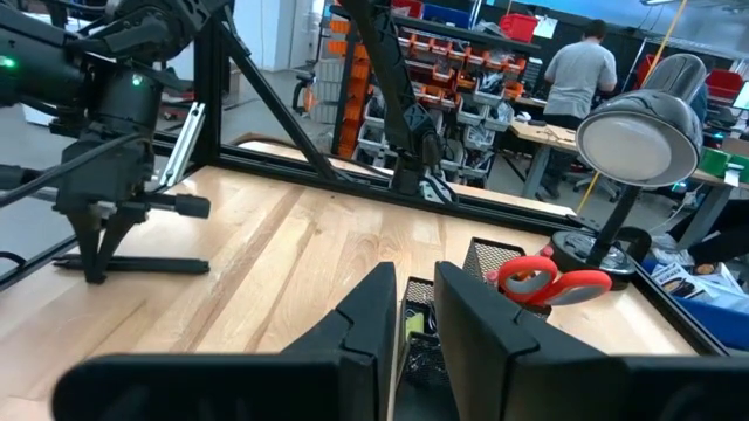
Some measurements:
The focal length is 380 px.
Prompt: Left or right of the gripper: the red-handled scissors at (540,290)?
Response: Right

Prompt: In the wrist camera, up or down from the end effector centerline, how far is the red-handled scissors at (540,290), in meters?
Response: 0.089 metres down

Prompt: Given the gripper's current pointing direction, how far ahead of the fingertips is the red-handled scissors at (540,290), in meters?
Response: 0.133 metres

